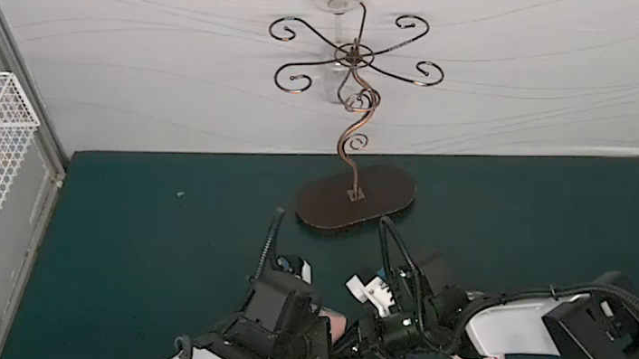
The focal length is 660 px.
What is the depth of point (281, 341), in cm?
71.2
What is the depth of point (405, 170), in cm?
120.5
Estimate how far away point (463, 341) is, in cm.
78.2
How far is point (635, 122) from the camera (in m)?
1.226
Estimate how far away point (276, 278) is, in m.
0.736
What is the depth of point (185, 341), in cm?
63.4
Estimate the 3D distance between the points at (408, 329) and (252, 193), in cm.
43.6
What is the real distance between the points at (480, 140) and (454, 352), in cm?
54.3
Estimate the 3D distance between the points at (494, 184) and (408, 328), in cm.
42.2
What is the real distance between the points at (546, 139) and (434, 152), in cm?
20.5
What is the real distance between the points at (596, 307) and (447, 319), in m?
0.233
